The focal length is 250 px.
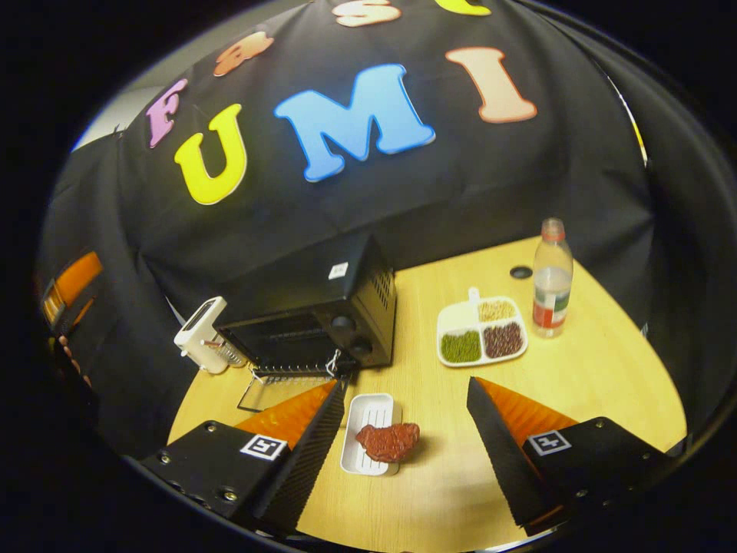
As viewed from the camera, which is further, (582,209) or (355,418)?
(582,209)

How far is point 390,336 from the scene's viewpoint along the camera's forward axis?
447 mm

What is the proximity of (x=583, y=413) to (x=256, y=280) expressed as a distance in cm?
68.3

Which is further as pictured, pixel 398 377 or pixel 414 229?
pixel 414 229

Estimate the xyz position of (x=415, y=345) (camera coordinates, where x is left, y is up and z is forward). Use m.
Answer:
(-0.087, -0.148, 0.441)

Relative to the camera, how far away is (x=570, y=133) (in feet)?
1.179

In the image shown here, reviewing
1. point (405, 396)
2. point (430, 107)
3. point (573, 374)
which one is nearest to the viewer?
point (573, 374)

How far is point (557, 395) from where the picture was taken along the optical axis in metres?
0.228

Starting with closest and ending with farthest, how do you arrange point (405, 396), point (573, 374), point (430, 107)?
point (573, 374) < point (405, 396) < point (430, 107)

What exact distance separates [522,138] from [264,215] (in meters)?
0.723

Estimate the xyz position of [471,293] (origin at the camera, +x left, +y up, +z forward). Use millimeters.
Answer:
(-215, -41, 481)

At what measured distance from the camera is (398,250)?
64.7cm

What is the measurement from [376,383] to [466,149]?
1.976ft

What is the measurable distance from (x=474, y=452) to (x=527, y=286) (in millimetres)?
379

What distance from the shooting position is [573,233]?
50.6 cm

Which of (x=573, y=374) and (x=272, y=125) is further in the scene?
(x=272, y=125)

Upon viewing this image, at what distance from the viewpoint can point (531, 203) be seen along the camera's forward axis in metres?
0.506

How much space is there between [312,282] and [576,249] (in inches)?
27.79

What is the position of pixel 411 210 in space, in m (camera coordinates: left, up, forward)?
(-0.103, 0.186, 0.585)

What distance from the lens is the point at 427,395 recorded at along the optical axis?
0.337m

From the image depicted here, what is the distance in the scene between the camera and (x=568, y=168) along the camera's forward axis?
421mm

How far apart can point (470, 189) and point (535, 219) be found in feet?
0.674

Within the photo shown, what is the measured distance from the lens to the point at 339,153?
1.741 ft
